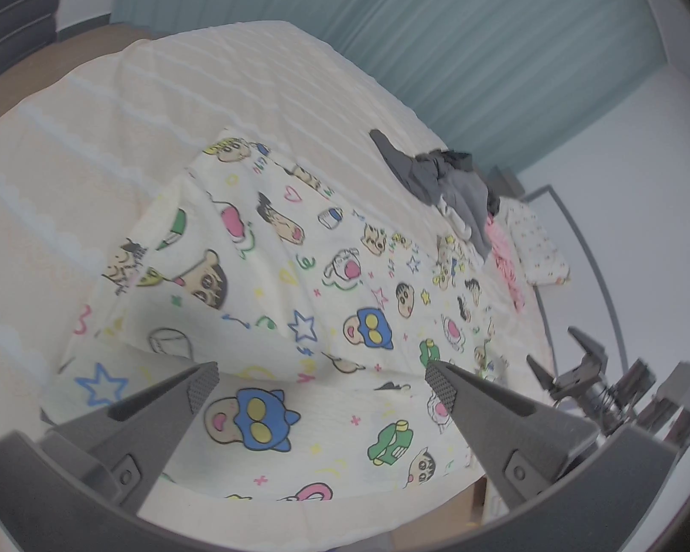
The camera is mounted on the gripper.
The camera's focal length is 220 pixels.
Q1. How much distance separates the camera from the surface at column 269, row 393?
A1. Approximately 125 millimeters.

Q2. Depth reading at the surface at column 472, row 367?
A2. Approximately 324 millimeters.

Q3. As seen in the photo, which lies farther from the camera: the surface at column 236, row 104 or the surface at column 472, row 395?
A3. The surface at column 236, row 104.

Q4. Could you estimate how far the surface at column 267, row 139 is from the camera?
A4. Approximately 237 millimeters.

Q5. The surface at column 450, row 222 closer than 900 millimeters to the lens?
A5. Yes.

